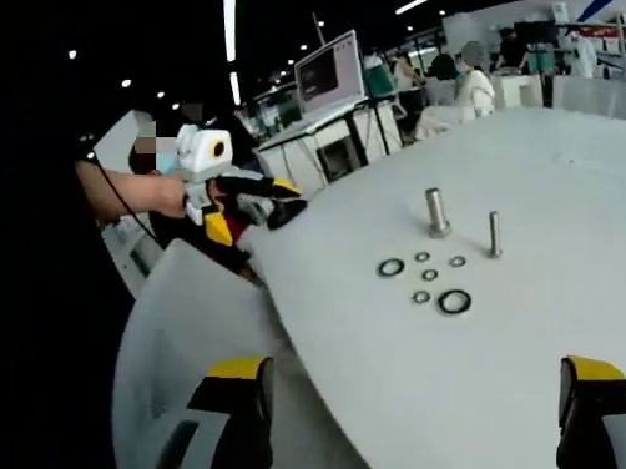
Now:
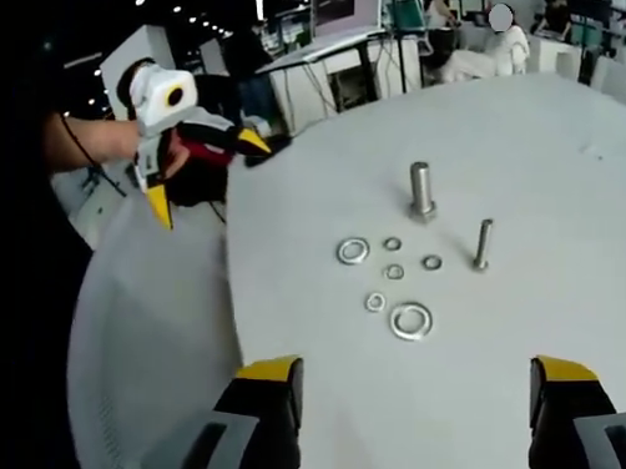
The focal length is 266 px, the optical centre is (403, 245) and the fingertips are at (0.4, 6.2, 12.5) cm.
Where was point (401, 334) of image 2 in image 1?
[448, 313]
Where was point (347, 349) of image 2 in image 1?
[403, 337]
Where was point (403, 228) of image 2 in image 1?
[428, 244]
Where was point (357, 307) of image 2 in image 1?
[405, 304]
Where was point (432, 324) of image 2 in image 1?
[470, 303]
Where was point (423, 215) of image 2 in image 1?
[441, 231]
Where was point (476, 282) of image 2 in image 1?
[497, 267]
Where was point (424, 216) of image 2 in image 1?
[442, 232]
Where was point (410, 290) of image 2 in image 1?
[446, 283]
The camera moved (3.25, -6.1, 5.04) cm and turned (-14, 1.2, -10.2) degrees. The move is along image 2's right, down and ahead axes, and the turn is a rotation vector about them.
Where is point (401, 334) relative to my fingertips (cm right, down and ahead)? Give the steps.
In image 1: (448, 313)
Lens distortion: small
Without the rotation = (448, 313) rotated by (14, -1.2, 10.2) degrees = (434, 253)
Parallax in y = 253 − 334 = -81 px
Pixels from centre = 253 − 245 = 8 px
Depth = (focal length × move down − pixels from centre × move ahead) / parallax = (266 × (-6.1) − 8 × 5.04) / (-81) = (-1622.6 − 40.32) / (-81) = -1662.92 / (-81) = 20.5 cm
Right of the camera ≈ -0.1 cm
Down from the camera ≈ 7.2 cm
From the fingertips = (right, down, depth) − fingertips = (-0.1, 7.2, 20.5) − (0.4, 6.2, 12.5) = (-0.5, 1.0, 8.0) cm
If I closed now, would that point be between the fingertips? no
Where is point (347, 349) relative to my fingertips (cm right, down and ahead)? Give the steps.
In image 1: (403, 337)
Lens distortion: small
Without the rotation = (403, 337) rotated by (14, -1.2, 10.2) degrees = (388, 267)
Parallax in y = 267 − 349 = -82 px
Pixels from centre = 267 − 245 = 22 px
Depth = (focal length × move down − pixels from centre × move ahead) / parallax = (266 × (-6.1) − 22 × 5.04) / (-82) = (-1622.6 − 110.88) / (-82) = -1733.48 / (-82) = 21.1 cm
Right of the camera ≈ -4.8 cm
Down from the camera ≈ 8.9 cm
From the fingertips = (right, down, depth) − fingertips = (-4.8, 8.9, 21.1) − (0.4, 6.2, 12.5) = (-5.2, 2.7, 8.6) cm
If I closed now, would that point be between the fingertips? no
